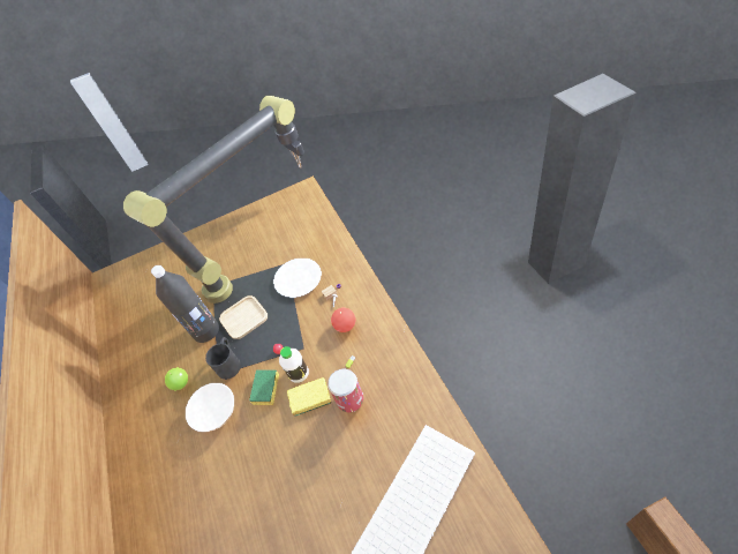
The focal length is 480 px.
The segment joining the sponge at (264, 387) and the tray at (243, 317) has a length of 0.28m.
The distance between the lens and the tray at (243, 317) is 1.50m.
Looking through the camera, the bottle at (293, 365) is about 1.27m away.
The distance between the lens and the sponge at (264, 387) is 1.32m.
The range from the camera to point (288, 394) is 1.30m.
